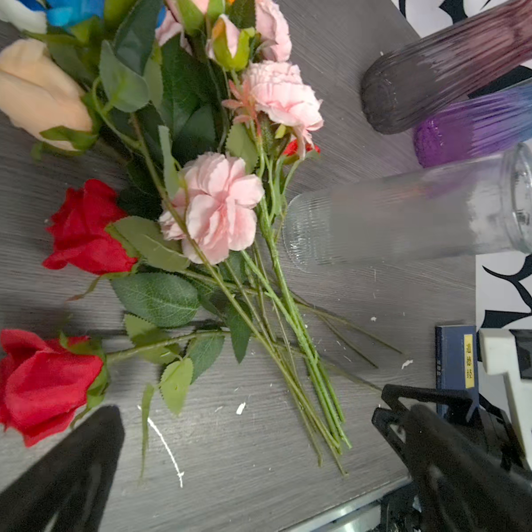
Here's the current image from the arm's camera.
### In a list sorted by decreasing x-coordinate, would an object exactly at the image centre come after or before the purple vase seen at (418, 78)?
After.

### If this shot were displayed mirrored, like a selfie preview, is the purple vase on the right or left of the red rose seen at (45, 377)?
Left.

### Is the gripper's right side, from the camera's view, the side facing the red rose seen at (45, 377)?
No.

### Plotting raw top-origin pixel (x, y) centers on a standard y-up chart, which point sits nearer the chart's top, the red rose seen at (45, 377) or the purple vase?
The red rose.

